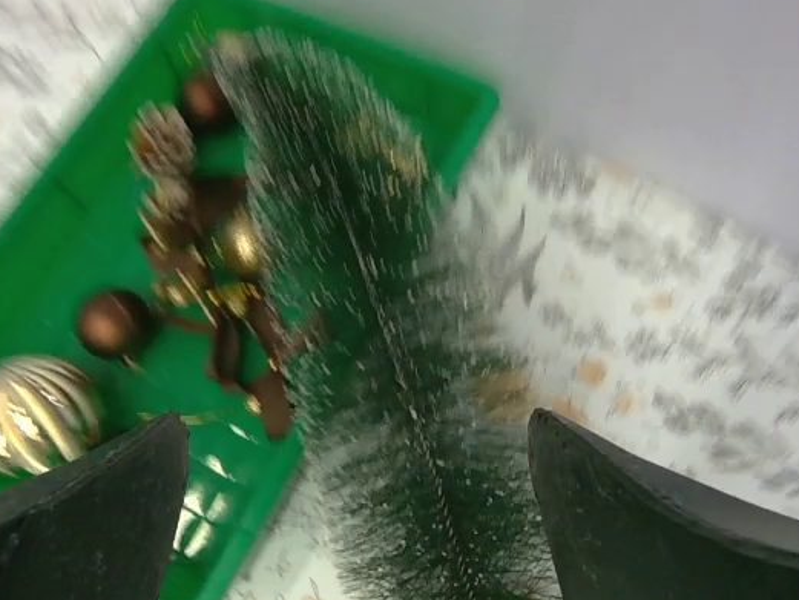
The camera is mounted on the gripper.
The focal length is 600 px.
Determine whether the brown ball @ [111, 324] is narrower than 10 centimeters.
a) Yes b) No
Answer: a
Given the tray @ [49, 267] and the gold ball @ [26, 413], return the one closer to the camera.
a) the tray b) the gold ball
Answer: b
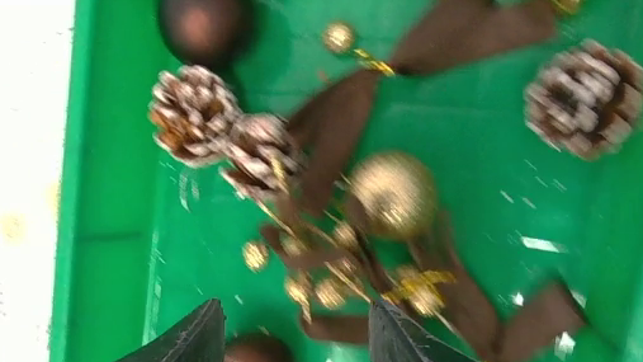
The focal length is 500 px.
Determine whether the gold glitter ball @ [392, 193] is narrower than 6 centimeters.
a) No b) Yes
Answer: b
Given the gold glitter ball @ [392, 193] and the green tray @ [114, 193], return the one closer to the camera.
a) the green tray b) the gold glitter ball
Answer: b
